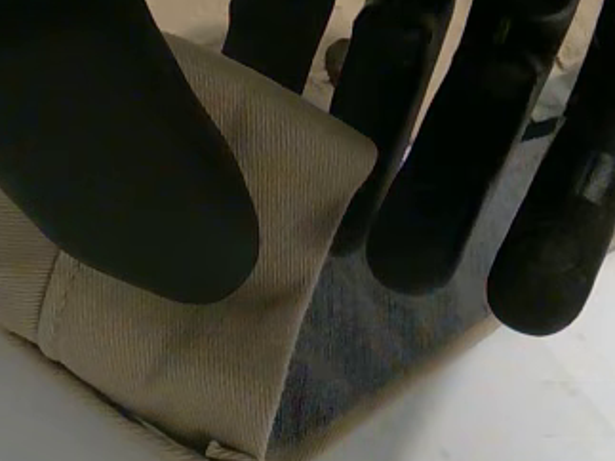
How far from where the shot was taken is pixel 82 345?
12.9 cm

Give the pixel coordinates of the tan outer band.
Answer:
(160,355)

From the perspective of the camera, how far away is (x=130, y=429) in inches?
5.19

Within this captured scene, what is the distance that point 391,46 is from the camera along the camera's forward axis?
0.445 ft

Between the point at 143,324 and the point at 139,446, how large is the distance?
23 millimetres

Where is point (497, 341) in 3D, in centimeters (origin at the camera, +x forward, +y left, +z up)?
(18.6, -4.8, -2.8)

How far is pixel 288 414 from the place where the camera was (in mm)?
149

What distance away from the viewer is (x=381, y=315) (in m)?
0.173

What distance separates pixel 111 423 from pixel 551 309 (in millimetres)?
78

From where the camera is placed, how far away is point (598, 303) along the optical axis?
0.718 feet

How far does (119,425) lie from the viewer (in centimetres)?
13.2

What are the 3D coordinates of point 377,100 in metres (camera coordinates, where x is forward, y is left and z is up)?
(0.137, -0.013, 0.023)

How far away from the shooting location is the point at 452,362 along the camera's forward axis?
0.576ft

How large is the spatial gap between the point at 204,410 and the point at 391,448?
47mm
